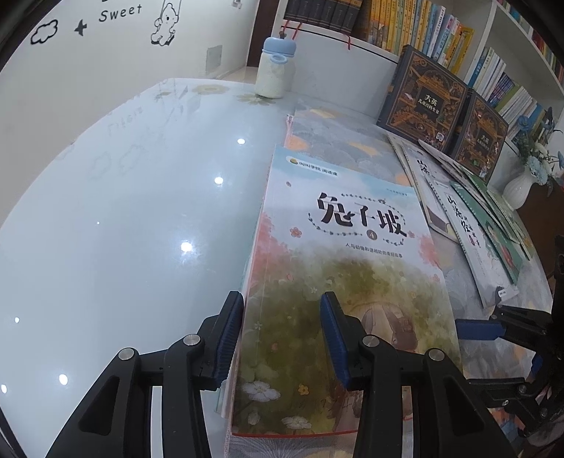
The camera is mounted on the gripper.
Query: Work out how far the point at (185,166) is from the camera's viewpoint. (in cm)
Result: roughly 23.1 centimetres
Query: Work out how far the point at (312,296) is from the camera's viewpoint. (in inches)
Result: roughly 5.0 inches
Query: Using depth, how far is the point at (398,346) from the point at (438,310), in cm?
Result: roughly 5.4 centimetres
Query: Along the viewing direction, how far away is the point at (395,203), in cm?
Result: roughly 20.8 centimetres
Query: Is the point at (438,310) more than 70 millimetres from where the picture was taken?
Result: yes
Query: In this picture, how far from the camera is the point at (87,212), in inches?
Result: roughly 6.6 inches
